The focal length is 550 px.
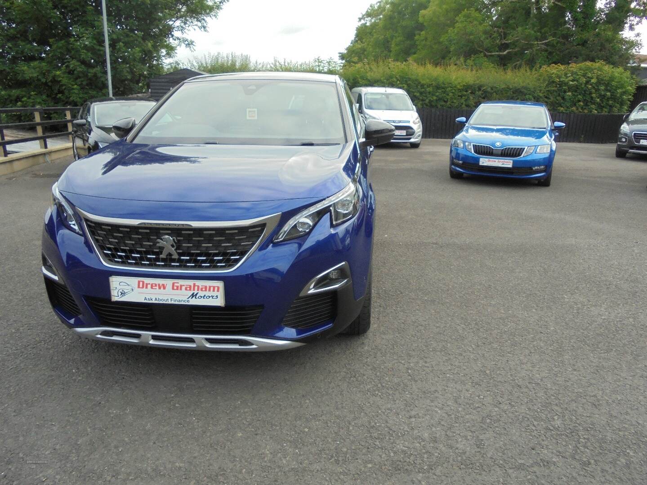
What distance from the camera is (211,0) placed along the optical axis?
1200 inches

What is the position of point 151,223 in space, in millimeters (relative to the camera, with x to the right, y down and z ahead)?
(-805, -90, 2584)

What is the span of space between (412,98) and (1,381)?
21753 millimetres

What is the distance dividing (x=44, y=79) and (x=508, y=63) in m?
29.1

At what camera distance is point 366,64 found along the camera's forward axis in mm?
25500

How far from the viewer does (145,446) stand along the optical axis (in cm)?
241

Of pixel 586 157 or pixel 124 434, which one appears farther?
pixel 586 157

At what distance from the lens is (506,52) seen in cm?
3625

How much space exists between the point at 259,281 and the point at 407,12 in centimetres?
6534

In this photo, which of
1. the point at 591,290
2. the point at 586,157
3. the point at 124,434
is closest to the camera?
the point at 124,434

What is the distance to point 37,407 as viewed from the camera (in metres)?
2.67

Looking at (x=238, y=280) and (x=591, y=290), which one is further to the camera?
(x=591, y=290)

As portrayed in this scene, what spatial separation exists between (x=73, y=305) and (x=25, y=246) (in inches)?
130

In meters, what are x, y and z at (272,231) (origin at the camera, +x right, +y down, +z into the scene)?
(-0.24, -0.05, 2.64)

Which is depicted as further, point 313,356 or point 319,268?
point 313,356

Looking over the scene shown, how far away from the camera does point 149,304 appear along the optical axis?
2646mm

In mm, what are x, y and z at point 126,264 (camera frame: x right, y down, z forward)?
(-943, 107, 2641)

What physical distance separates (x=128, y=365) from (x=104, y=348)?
11.3 inches

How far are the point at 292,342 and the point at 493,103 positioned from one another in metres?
10.2

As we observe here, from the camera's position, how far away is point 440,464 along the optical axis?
2.32m

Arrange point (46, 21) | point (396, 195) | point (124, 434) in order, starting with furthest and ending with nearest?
point (46, 21)
point (396, 195)
point (124, 434)

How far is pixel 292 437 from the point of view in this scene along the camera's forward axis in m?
2.49

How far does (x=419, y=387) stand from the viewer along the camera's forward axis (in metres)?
2.92
